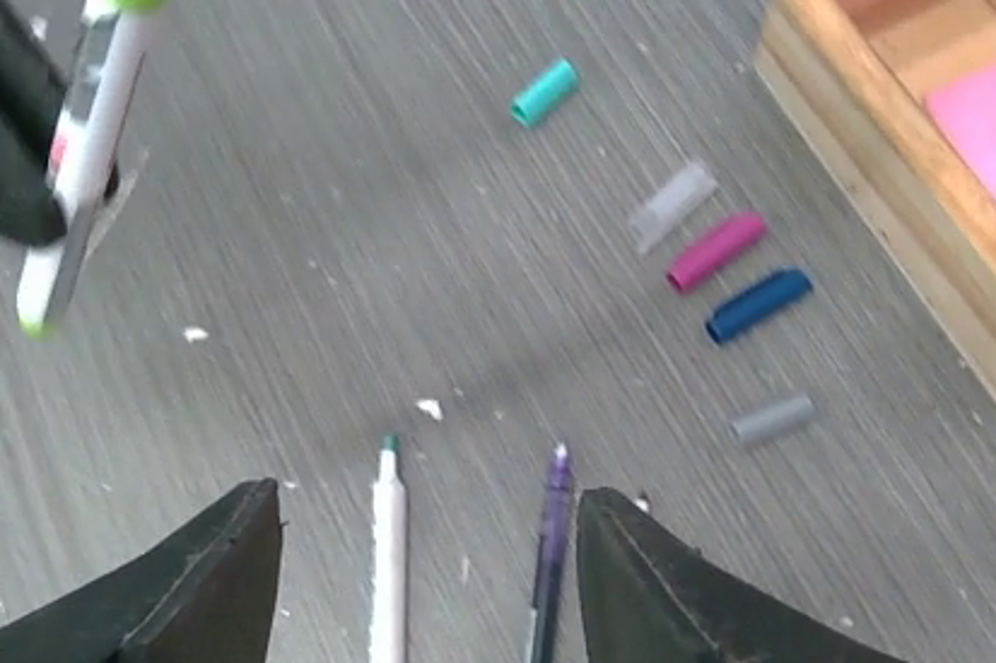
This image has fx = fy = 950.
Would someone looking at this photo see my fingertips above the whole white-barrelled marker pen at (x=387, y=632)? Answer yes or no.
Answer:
yes
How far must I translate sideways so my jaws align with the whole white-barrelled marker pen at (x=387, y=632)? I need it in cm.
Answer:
left by 1.7 centimetres
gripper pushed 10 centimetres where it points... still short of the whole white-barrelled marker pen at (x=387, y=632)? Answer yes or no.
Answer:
no
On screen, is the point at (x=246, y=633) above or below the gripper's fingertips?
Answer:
below
